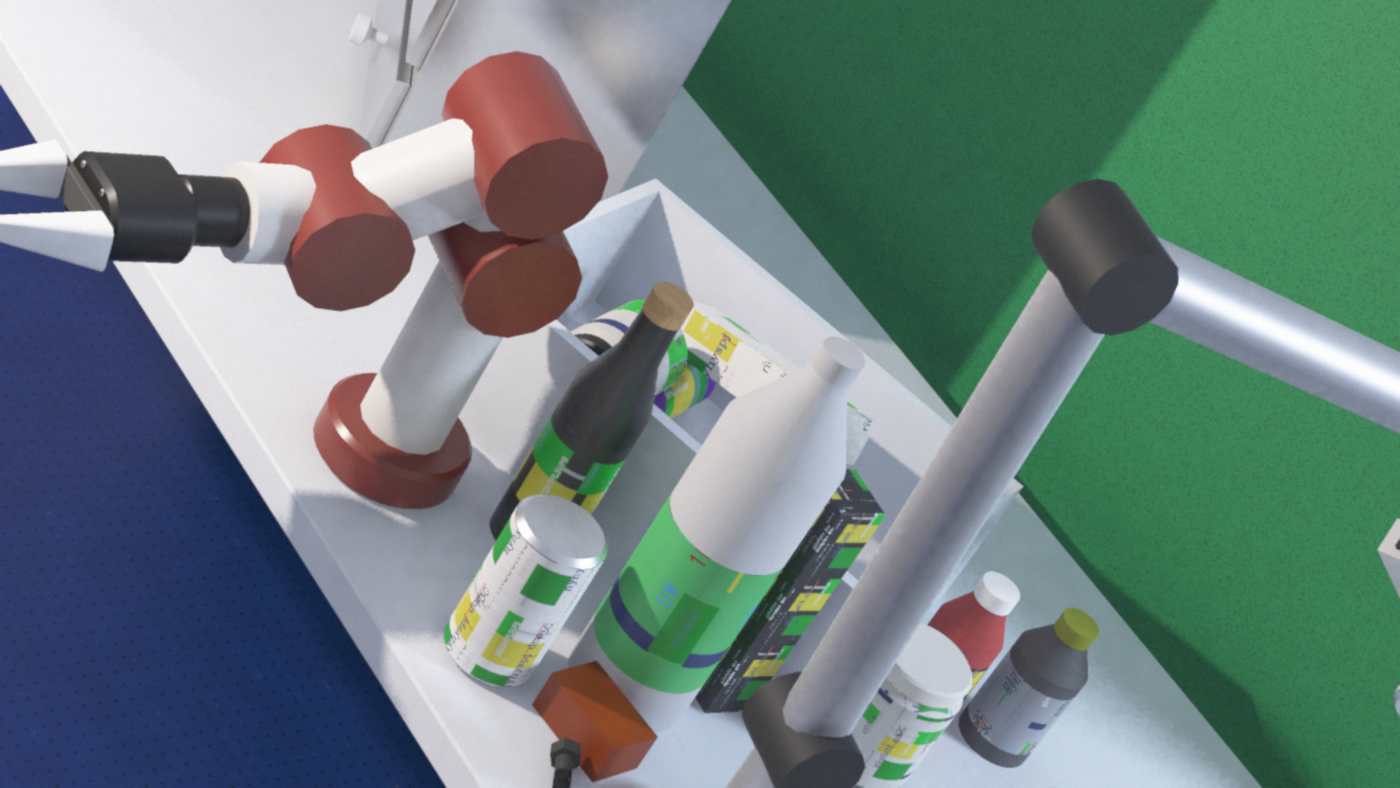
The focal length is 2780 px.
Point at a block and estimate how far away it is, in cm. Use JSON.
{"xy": [595, 720], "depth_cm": 180.5}
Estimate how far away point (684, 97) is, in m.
2.592
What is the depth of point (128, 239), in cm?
168.9
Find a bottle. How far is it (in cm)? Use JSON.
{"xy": [724, 536], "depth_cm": 177.2}
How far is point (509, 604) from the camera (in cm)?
179.0
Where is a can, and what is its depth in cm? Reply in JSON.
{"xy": [525, 590], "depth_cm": 178.2}
